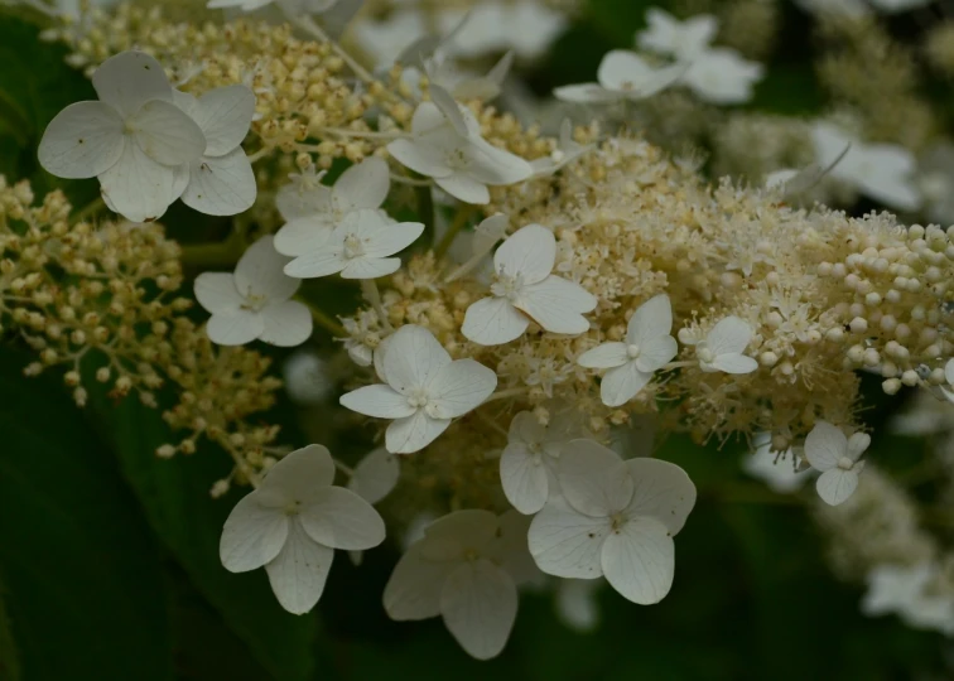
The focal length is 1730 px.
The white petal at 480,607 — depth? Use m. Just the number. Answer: 0.354
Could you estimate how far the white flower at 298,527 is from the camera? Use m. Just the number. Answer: 0.336
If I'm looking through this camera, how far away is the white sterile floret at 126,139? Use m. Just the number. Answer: 0.327
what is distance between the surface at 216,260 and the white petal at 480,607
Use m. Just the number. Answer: 0.093
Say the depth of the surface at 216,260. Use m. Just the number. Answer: 0.373
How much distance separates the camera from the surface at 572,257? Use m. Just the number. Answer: 0.336
